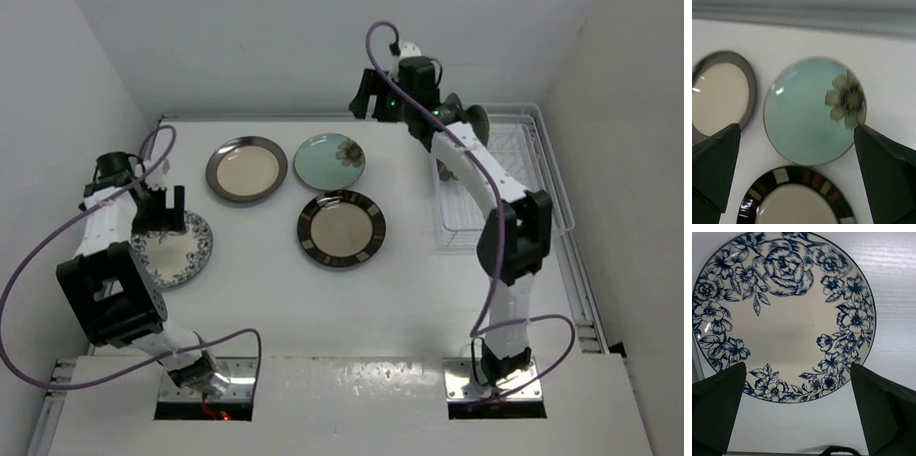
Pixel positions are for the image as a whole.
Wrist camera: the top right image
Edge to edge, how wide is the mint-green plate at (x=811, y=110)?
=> Looks like 19.8 cm.
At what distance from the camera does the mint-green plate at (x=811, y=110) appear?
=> The camera is 42.2 cm from the mint-green plate at (x=811, y=110).
